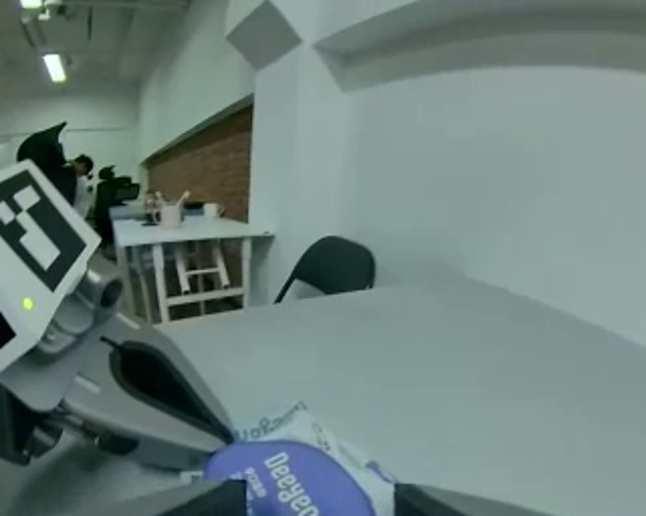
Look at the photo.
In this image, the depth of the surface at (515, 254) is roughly 70cm.
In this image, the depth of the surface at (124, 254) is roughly 195cm.
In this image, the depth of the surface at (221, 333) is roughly 36cm.
